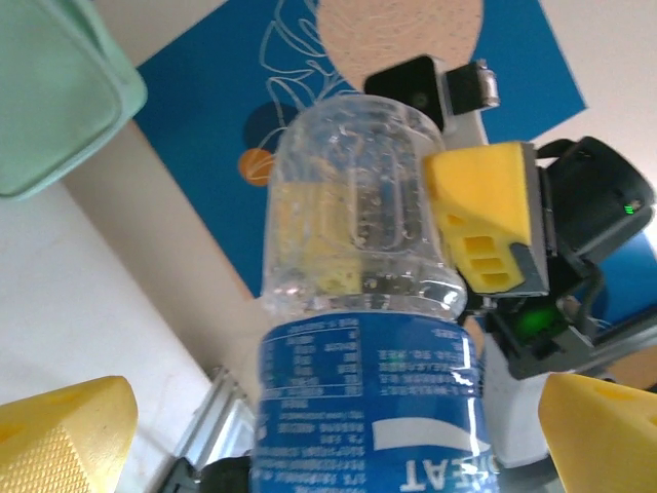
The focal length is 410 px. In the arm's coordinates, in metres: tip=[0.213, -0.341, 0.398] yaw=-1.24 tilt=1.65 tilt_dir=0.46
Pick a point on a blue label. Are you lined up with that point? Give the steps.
Blue label: at (370, 401)
Going straight down, the gripper lands at: (335, 396)
Offset right in the picture ≈ 0.001 m
Offset up in the picture ≈ -0.008 m
Picture right, in the arm's axes = (cos(yaw), sin(yaw)) = (cos(-1.24), sin(-1.24)) = (0.325, -0.946)
Picture up, in the arm's axes = (-sin(yaw), cos(yaw)) = (0.946, 0.325)
Move = offset right · picture right + offset up · picture up = 0.001 · (0.325, -0.946) + (-0.008) · (0.946, 0.325) = (-0.007, -0.004) m
Target = tip + move = (0.213, -0.341) + (-0.007, -0.004) = (0.206, -0.345) m
Length of the move = √((-0.007)² + (-0.004)²) = 0.008 m
Lined up (within 0.02 m)? 0.008 < 0.02, so yes
